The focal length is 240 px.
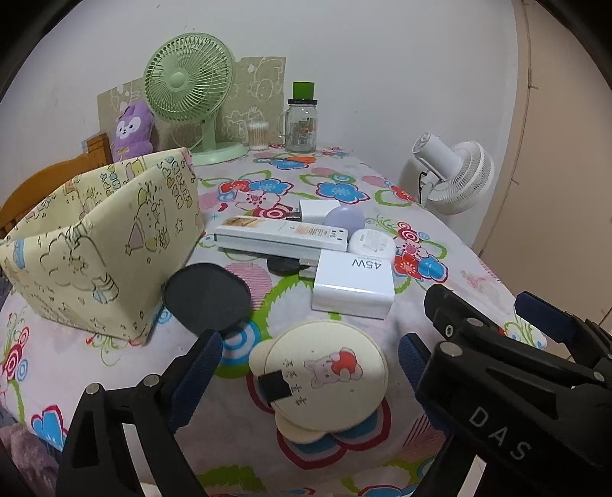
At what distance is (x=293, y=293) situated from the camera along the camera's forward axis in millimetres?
181

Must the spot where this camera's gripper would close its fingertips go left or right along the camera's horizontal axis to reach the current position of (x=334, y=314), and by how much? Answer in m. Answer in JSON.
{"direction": "right", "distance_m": 0.019}

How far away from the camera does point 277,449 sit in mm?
94

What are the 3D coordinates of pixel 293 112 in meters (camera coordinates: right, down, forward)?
(-0.036, -0.368, 0.470)

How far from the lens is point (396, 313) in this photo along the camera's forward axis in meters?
0.169

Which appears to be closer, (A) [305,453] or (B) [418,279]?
(A) [305,453]

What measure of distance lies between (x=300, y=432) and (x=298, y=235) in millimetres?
149

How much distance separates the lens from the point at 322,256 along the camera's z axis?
0.576 ft

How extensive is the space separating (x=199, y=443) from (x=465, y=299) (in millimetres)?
231

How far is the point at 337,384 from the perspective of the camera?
0.384 ft

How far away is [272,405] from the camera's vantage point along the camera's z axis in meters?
0.107

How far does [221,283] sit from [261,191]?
208 mm

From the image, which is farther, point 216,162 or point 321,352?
point 216,162

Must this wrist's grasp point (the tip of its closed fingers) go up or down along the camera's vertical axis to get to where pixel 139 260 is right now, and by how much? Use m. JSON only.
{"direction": "up", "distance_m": 0.039}

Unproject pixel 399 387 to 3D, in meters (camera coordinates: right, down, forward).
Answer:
(0.056, 0.073, 0.123)

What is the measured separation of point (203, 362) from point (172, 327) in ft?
0.274

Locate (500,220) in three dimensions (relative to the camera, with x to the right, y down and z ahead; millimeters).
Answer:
(962, -234, 871)

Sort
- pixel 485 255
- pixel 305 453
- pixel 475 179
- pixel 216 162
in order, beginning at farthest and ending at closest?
pixel 485 255 → pixel 475 179 → pixel 216 162 → pixel 305 453

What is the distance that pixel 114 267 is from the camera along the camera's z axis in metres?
0.099

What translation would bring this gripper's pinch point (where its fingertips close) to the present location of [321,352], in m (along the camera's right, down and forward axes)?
(0.008, 0.016, 0.003)

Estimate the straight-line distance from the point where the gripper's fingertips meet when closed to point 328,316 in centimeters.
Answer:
3.7

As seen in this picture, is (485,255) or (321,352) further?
(485,255)

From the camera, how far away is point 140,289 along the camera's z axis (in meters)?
0.126

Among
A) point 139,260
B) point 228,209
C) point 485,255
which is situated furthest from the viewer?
point 485,255

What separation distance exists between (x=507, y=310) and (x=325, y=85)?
699 mm

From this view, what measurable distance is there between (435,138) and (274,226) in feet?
2.088

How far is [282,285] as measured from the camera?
18.7cm
